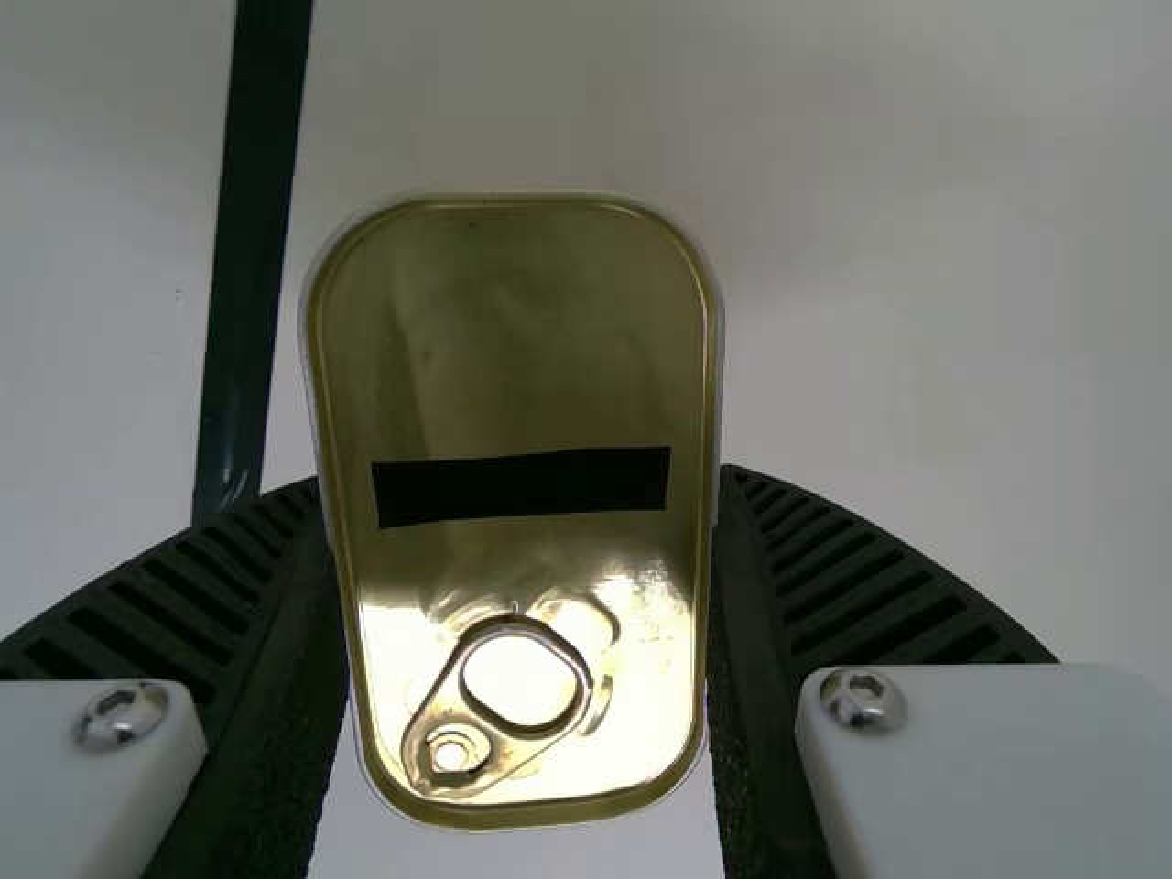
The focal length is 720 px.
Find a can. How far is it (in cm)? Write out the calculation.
Position in the image: (510, 348)
Opposite edges: (506, 193), (527, 827)
Size in pixels = √((527 - 506)² + (827 - 193)²) = 634 px
Physical size ≈ 9.3 cm
Distance = focal length · physical size / size in pixels = 720 · 9.3 / 634 = 10.6 cm
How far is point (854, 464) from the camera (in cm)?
21.5
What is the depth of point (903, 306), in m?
0.207
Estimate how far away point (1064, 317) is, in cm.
21.1
